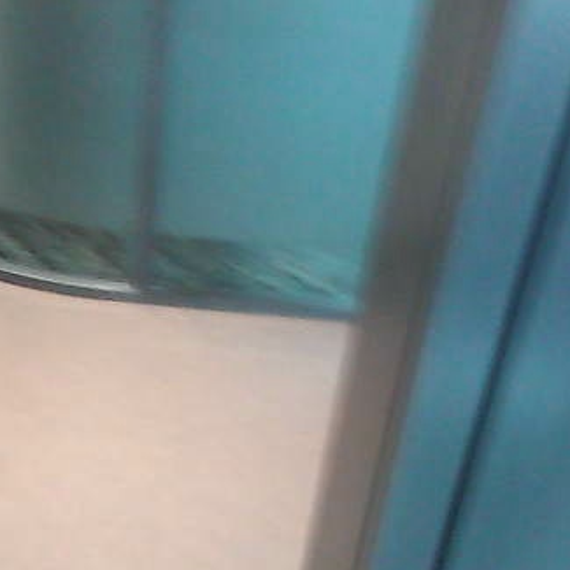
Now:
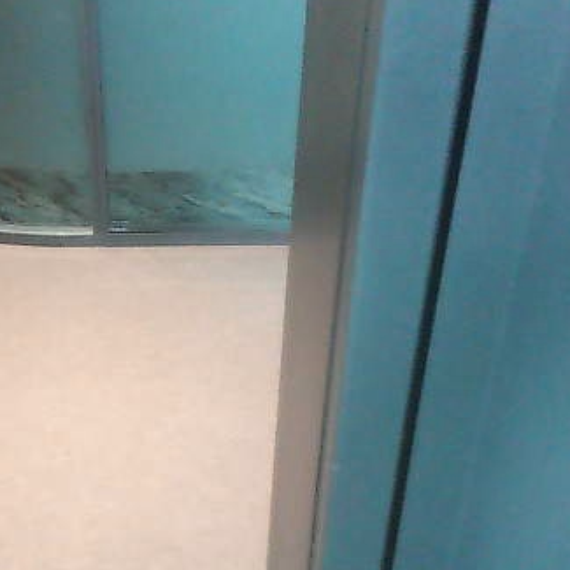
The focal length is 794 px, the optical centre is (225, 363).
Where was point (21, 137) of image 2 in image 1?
[75, 192]
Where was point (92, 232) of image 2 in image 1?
[132, 288]
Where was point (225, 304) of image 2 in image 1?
[253, 373]
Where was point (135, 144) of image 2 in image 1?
[183, 209]
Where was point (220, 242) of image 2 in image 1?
[254, 310]
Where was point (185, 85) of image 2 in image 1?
[237, 158]
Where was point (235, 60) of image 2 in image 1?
[288, 140]
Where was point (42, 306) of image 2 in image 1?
[76, 356]
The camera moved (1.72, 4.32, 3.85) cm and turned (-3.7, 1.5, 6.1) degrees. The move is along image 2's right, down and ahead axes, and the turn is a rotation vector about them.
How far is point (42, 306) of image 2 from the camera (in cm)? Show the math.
In image 1: (76, 356)
Lens distortion: small
Corrected for the turn = (76, 356) rotated by (3.7, -1.5, -6.1) degrees = (51, 322)
Disparity in y = 322 - 306 = 16 px
Pixels from centre = 322 - 363 = -41 px
Depth = (focal length * move down - pixels from centre * move ahead) / disparity = (794 * 4.32 - (-41) * 3.85) / 16 = (3430.08 - (-157.85)) / 16 = 3587.93 / 16 = 224.2 cm
